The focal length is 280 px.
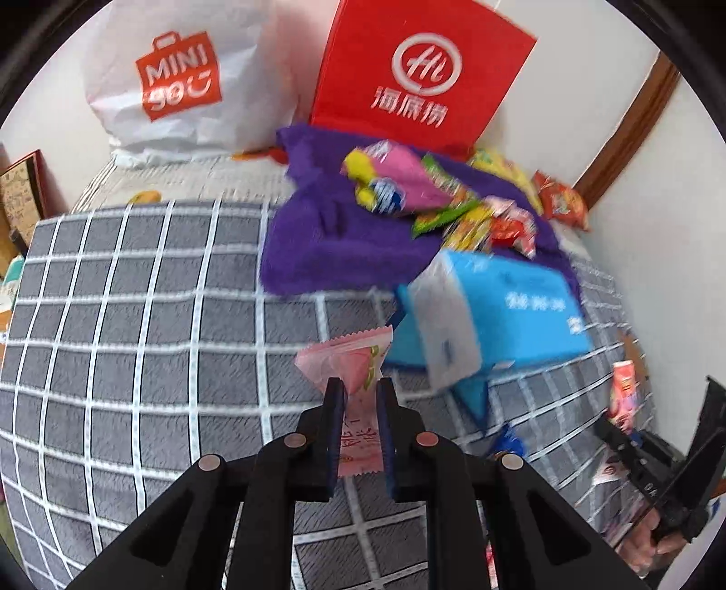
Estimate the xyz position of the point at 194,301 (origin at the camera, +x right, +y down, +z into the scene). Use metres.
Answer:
(-0.111, -0.010, 0.166)

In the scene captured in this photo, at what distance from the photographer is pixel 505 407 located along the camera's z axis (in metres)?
0.196

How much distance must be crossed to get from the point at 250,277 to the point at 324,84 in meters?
0.245

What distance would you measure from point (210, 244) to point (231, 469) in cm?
17.7

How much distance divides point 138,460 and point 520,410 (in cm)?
27.9

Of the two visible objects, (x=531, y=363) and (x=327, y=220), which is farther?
(x=327, y=220)

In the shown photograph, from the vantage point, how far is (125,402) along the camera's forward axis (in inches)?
4.75

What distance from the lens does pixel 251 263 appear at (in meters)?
0.193

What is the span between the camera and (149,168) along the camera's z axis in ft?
0.738

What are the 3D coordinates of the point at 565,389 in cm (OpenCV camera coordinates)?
(21.6, 7.8, 22.5)

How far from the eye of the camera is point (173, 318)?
0.513 ft

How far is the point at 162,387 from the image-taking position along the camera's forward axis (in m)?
0.134

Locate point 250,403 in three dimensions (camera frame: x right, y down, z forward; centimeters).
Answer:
(-6.2, 5.1, 14.9)

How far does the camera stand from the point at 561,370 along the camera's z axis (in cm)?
23.7

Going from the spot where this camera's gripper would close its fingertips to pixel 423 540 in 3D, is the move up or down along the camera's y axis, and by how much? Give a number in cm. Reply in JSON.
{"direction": "down", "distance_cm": 10.4}

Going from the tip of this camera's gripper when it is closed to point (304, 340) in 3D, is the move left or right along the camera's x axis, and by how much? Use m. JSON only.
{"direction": "left", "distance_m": 0.035}

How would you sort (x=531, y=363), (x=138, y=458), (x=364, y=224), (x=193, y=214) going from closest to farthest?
(x=138, y=458)
(x=531, y=363)
(x=193, y=214)
(x=364, y=224)

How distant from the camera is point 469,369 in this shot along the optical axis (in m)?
0.152

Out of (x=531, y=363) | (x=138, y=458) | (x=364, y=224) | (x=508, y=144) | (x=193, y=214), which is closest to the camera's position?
(x=138, y=458)

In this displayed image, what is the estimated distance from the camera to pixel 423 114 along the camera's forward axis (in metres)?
0.280

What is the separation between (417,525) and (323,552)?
0.059 m

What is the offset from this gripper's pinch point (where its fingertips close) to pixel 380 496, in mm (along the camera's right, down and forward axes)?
(13, 72, 9)

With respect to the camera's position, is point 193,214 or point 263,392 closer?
point 263,392

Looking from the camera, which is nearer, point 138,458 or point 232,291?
point 138,458

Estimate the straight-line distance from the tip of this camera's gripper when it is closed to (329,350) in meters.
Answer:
0.023

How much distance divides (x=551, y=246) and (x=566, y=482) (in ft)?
0.947

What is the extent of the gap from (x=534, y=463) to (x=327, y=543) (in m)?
0.174
